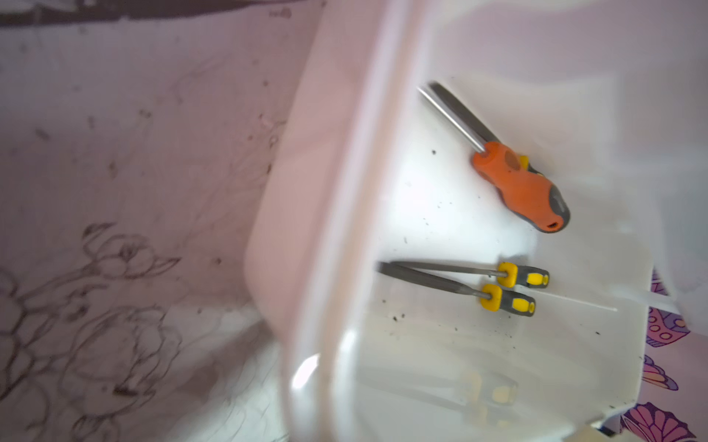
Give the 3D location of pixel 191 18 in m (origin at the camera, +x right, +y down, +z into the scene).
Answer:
(-0.052, -0.064, 0.085)

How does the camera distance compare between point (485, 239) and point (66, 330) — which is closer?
point (66, 330)

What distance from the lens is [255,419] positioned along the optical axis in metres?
0.103

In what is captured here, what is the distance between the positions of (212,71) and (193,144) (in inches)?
1.02

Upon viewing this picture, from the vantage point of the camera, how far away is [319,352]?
7.1cm

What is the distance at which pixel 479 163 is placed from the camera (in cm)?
15.3

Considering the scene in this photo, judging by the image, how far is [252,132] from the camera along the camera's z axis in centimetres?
9.8

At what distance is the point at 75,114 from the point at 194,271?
55mm

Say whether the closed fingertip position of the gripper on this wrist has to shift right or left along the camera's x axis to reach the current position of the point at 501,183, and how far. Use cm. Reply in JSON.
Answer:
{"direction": "right", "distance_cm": 10.6}

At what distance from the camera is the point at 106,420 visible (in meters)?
0.079

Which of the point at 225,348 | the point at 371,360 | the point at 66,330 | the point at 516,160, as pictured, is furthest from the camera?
the point at 516,160

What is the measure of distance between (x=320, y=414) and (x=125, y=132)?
0.097 meters

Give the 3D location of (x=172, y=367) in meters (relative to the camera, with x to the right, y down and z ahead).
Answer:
(-0.060, 0.050, 0.087)

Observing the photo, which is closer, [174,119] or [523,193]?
[174,119]

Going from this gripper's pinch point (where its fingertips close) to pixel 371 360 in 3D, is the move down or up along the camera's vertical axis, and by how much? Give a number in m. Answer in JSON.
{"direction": "down", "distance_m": 0.022}

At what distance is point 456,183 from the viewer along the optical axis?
0.151 metres

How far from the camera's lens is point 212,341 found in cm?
9.3

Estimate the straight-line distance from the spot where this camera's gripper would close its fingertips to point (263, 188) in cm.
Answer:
6.9

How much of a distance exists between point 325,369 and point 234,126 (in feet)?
0.277

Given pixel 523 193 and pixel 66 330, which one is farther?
pixel 523 193

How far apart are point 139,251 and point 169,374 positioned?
42 mm

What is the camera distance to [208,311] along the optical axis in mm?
92

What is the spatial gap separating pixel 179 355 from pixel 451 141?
15.7 cm

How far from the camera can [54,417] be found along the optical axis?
0.072 m

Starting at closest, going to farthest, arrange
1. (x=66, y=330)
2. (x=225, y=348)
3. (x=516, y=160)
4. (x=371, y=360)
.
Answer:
1. (x=66, y=330)
2. (x=225, y=348)
3. (x=371, y=360)
4. (x=516, y=160)

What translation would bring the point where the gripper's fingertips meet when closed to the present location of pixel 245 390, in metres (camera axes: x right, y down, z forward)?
(-0.040, 0.015, 0.005)

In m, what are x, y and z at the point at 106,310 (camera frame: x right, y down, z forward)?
(-0.074, 0.028, 0.077)
